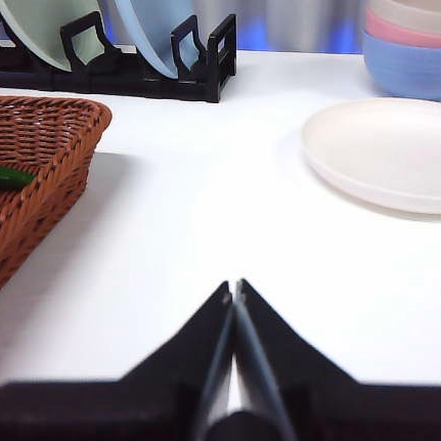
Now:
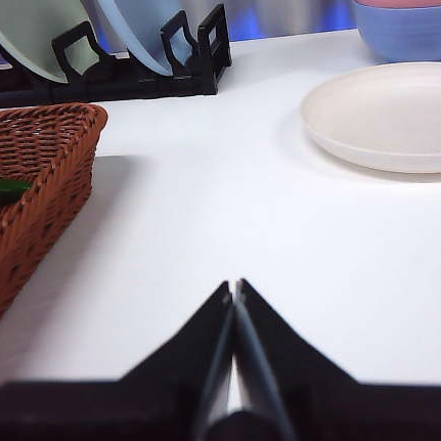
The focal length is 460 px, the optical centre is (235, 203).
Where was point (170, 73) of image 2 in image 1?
[175, 75]
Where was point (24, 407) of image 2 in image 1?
on the gripper
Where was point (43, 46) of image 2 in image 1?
[50, 31]
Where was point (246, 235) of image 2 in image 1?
[236, 253]
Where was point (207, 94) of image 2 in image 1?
[209, 101]
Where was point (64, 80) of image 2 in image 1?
[68, 68]
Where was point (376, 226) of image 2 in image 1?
[363, 259]
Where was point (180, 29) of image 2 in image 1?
[190, 33]
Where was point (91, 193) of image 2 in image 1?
[85, 189]
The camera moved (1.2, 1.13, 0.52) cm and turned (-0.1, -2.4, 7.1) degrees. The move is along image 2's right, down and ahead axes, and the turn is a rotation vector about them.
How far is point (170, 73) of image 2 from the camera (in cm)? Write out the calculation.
Same point in image 1: (175, 75)
Lens distortion: small
Corrected for the turn = (175, 75) rotated by (0.1, 2.4, -7.1) degrees = (179, 82)
Parallax in x = 179 - 170 = 9 px, too small to triangulate
Depth ≈ 59.3 cm
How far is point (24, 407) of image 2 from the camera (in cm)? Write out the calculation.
Same point in image 1: it moves with the camera, so can't triangulate
Depth ≈ 5.4 cm
